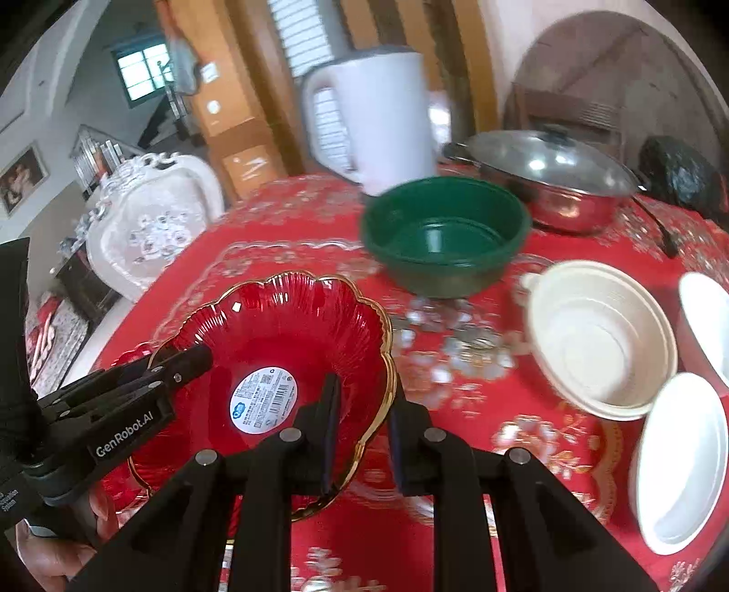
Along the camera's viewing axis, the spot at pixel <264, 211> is 54.1 centimetres out.
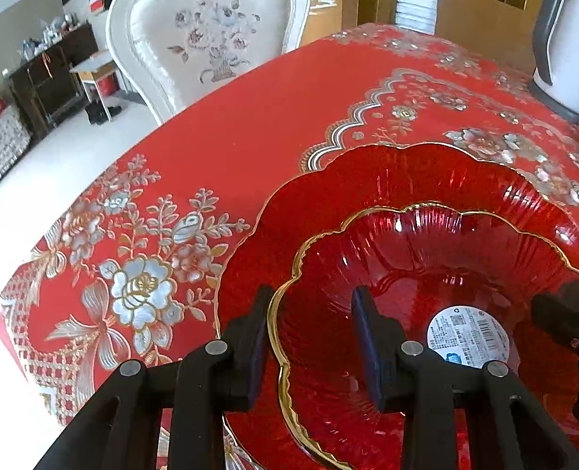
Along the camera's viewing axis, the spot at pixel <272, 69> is 35.0 centimetres out.
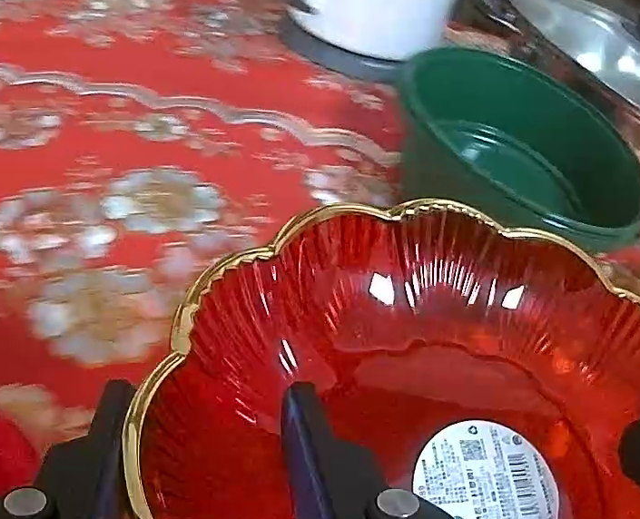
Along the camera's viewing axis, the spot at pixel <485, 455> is 14.4 centimetres out.
